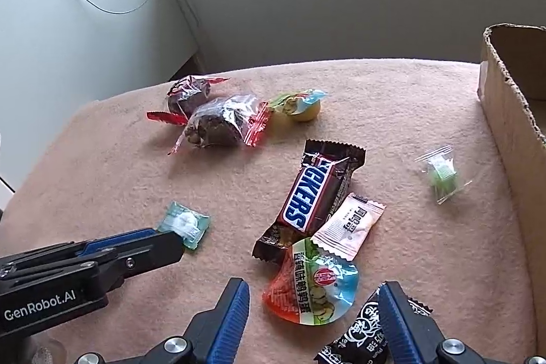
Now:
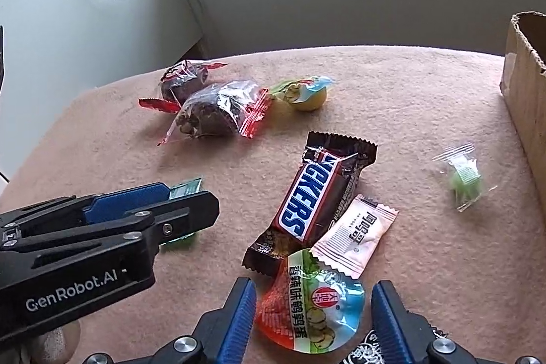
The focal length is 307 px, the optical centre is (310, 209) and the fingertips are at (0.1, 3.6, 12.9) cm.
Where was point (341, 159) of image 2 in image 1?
[335, 163]
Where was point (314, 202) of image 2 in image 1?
[313, 199]
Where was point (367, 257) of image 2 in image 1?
[359, 244]
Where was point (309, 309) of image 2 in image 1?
[312, 287]
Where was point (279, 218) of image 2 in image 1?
[283, 213]
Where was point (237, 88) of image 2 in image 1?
[239, 101]
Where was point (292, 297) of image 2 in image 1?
[296, 278]
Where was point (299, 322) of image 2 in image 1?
[303, 299]
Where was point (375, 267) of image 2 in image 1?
[366, 253]
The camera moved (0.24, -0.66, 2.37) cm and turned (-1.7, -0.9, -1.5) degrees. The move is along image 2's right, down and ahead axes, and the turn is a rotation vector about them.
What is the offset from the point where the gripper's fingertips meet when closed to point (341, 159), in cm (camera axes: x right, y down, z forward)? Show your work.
Match in image 1: (335, 163)
Lens distortion: small
Without the rotation = (335, 163) rotated by (1.7, 0.9, 1.5) degrees = (341, 154)
Disparity in y = 154 - 159 = -5 px, too small to triangulate
Depth ≈ 14.7 cm
Right of the camera = (x - centre x) * depth / focal length = (341 - 310) * 14.7 / 307 = 1.5 cm
Down from the camera = (y - centre y) * depth / focal length = (159 - 209) * 14.7 / 307 = -2.4 cm
From the fingertips = (right, down, depth) - fingertips = (1.5, -2.4, 14.7) - (0.1, 3.6, 12.9) = (1.4, -6.0, 1.8) cm
Between the fingers? no
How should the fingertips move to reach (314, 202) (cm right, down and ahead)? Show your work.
Match in image 1: (313, 199)
Lens distortion: small
Without the rotation = (313, 199) rotated by (1.7, 0.9, 1.5) degrees = (318, 190)
Disparity in y = 190 - 202 = -12 px
Pixels from centre = 190 - 209 = -19 px
Depth = (focal length * move down - pixels from centre * move ahead) / disparity = (307 * (-0.66) - (-19) * 2.37) / (-12) = (-202.62 - (-45.03)) / (-12) = -157.59 / (-12) = 13.1 cm
Right of the camera = (x - centre x) * depth / focal length = (314 - 310) * 13.1 / 307 = 0.2 cm
Down from the camera = (y - centre y) * depth / focal length = (202 - 209) * 13.1 / 307 = -0.3 cm
From the fingertips = (right, down, depth) - fingertips = (0.2, -0.3, 13.1) - (0.1, 3.6, 12.9) = (0.1, -3.9, 0.2) cm
Between the fingers? no
